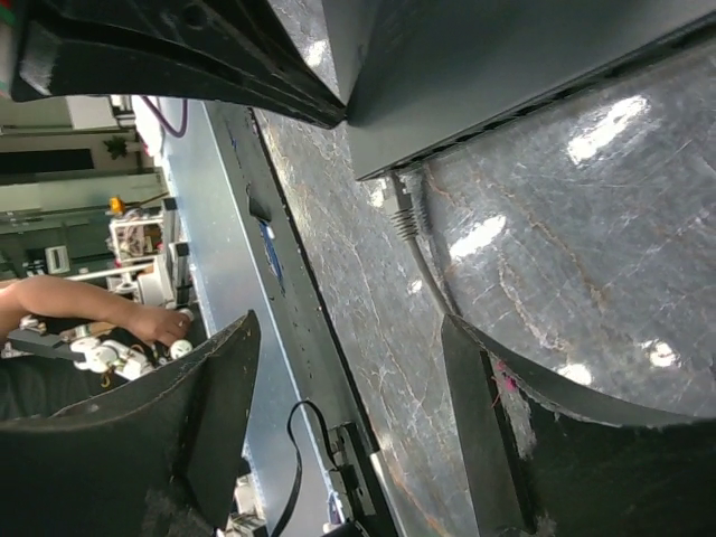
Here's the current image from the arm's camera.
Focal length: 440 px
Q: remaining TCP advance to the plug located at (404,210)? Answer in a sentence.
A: The remaining forward travel before the fingers are even with the plug located at (404,210) is 0.078 meters.
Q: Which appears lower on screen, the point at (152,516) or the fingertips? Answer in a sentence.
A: The point at (152,516) is lower in the photo.
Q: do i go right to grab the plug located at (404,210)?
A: yes
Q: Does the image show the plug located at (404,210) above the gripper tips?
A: Yes.
